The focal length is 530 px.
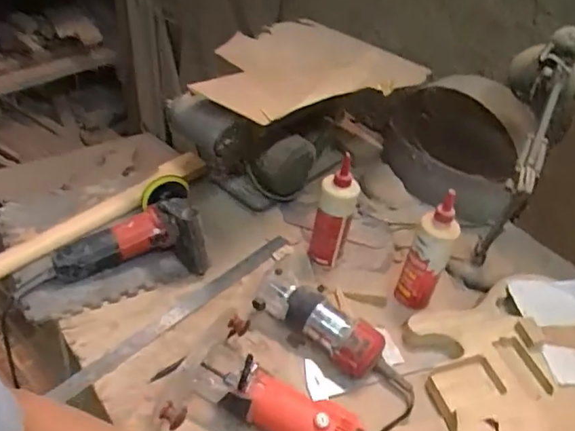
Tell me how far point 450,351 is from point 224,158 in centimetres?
58.1

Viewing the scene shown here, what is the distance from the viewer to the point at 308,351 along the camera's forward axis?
2.865ft

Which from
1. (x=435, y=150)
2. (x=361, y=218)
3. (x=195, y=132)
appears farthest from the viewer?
(x=435, y=150)

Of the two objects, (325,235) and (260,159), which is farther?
(260,159)

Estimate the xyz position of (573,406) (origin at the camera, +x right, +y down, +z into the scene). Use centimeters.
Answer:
(42.9, 28.6, 79.9)

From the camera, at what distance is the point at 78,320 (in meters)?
0.842

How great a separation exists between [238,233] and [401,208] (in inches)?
16.40

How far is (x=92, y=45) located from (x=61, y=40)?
0.362ft

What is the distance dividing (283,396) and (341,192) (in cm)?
34.9

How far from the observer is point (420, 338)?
0.883 meters

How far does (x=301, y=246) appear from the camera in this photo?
3.478 ft

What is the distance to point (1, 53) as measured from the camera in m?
1.600

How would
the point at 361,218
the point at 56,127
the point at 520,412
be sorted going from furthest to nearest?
1. the point at 56,127
2. the point at 361,218
3. the point at 520,412

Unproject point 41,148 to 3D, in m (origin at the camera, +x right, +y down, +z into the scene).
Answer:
(-0.780, -0.213, 1.672)

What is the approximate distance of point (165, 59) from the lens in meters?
1.843

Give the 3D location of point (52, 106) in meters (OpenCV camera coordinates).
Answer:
(-0.853, -0.395, 1.912)

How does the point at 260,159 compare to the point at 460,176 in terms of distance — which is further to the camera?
the point at 460,176

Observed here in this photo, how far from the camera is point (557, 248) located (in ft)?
3.741

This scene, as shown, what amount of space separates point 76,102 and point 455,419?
190.3 centimetres

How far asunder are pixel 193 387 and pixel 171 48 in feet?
4.377

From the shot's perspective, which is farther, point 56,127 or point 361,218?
point 56,127

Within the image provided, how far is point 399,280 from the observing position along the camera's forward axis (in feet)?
3.071

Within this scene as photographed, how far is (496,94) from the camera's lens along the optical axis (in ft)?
3.894
